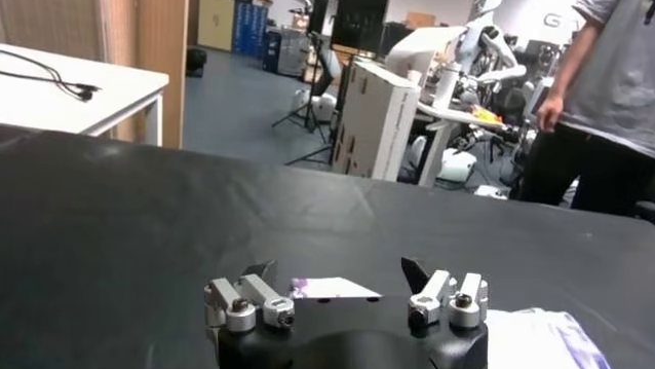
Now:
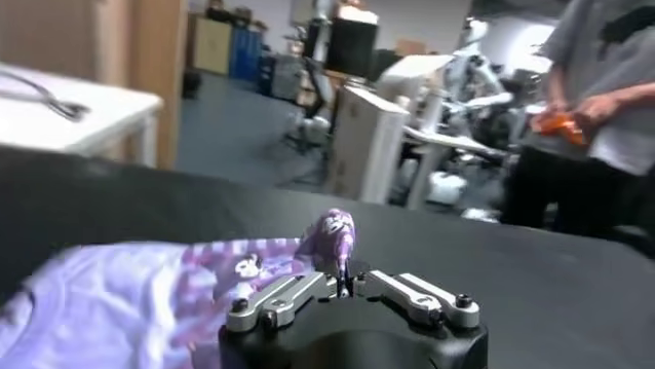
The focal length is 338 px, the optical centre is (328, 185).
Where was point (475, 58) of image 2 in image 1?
[488, 29]
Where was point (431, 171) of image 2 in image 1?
[442, 148]
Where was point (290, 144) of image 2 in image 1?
[297, 122]
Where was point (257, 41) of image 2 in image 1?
[261, 16]
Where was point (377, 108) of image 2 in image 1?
[389, 83]
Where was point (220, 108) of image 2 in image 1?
[226, 86]
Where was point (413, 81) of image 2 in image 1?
[423, 55]
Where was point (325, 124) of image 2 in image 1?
[333, 101]
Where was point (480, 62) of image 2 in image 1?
[494, 33]
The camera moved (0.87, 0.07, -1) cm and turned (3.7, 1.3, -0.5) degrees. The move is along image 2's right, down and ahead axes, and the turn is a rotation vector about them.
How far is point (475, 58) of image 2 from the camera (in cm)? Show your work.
Same point in image 1: (488, 29)
Lens distortion: small
With the camera's turn undone = (488, 29) rotated by (-3.7, -1.3, 0.5) degrees = (476, 57)
Parallax in x = 476 - 475 = 1 px, too small to triangulate
Estimated depth ≈ 268.9 cm
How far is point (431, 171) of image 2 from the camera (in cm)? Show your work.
Same point in image 1: (442, 148)
Lens distortion: small
With the camera's turn undone = (442, 148) rotated by (-3.7, -1.3, 0.5) degrees = (433, 171)
Parallax in x = 433 - 431 = 2 px, too small to triangulate
Estimated depth ≈ 161.0 cm
